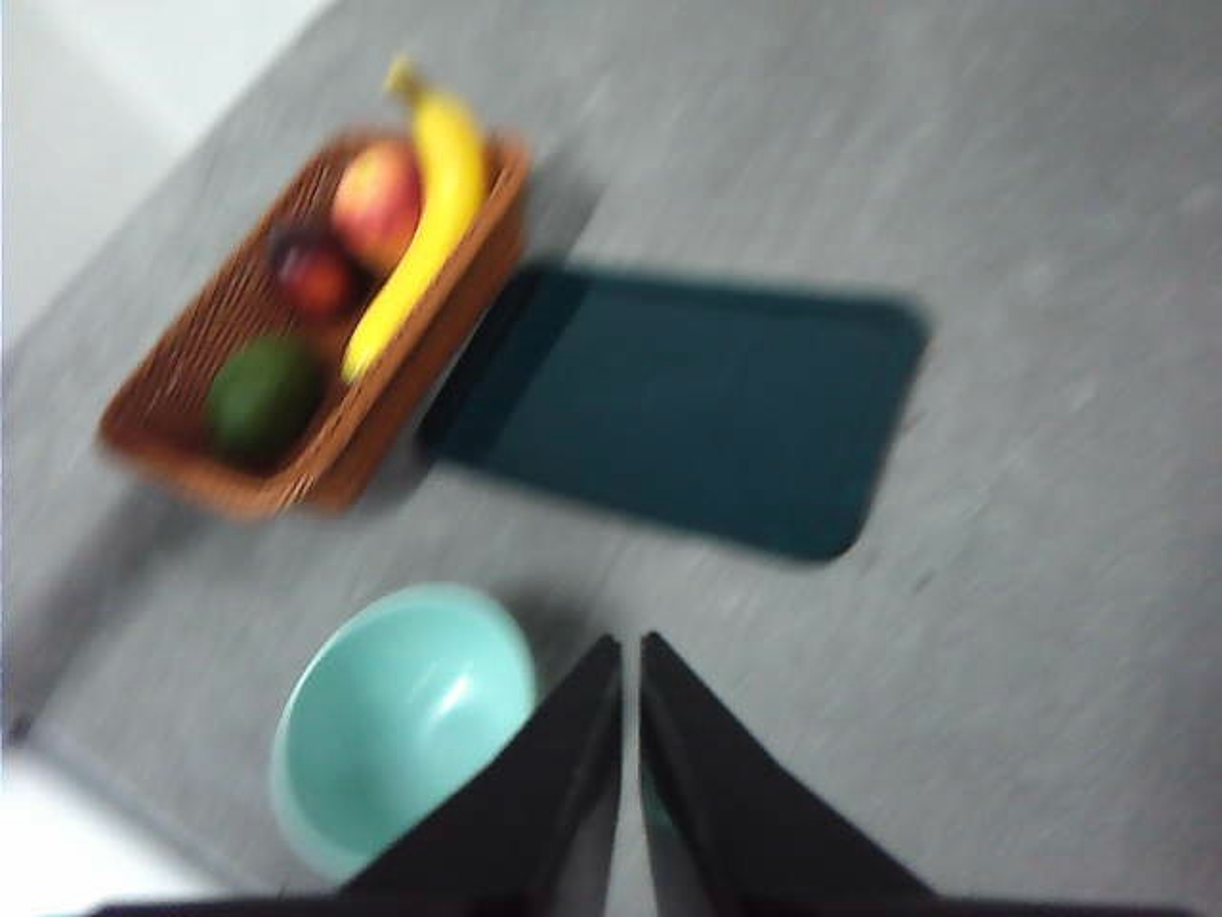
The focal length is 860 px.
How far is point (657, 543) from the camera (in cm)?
42.9
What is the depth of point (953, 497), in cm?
39.2
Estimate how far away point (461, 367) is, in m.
0.538
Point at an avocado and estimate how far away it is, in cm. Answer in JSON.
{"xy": [264, 392], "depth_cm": 52.3}
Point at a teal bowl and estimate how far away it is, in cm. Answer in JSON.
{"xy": [413, 696], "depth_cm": 41.7}
